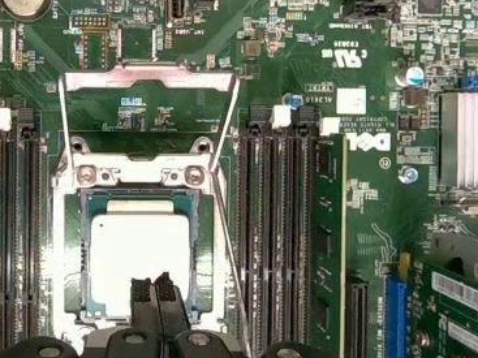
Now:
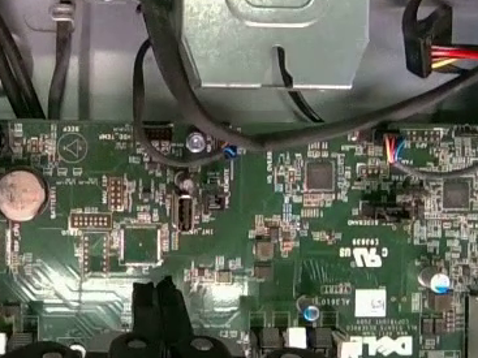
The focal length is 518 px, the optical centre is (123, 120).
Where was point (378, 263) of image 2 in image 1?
[358, 64]
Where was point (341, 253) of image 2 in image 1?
[324, 54]
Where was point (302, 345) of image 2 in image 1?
[287, 121]
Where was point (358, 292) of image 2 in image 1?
[340, 91]
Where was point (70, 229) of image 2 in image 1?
[71, 29]
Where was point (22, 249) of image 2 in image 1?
[26, 47]
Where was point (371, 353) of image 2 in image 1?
[352, 148]
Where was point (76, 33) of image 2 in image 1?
out of view
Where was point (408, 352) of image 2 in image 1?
[386, 147]
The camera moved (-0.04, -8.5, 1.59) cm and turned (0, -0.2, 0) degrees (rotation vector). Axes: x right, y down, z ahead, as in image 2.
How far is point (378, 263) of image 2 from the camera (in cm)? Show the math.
Same point in image 1: (358, 64)
Lens distortion: small
Without the rotation = (358, 64) rotated by (0, 0.2, 0) degrees = (360, 64)
Parallax in y = 64 − 263 = -199 px
Pixels from centre = 64 − 120 = -56 px
Depth = (focal length × move down − pixels from centre × move ahead) / parallax = (518 × (-8.5) − (-56) × 1.59) / (-199) = (-4403 − (-89.04)) / (-199) = -4313.96 / (-199) = 21.7 cm
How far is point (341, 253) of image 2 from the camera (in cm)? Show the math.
Same point in image 1: (324, 54)
Lens distortion: small
Without the rotation = (324, 54) rotated by (0, 0.2, 0) degrees = (326, 54)
Parallax in y = 54 − 253 = -199 px
Pixels from centre = 54 − 120 = -66 px
Depth = (focal length × move down − pixels from centre × move ahead) / parallax = (518 × (-8.5) − (-66) × 1.59) / (-199) = (-4403 − (-104.94)) / (-199) = -4298.06 / (-199) = 21.6 cm
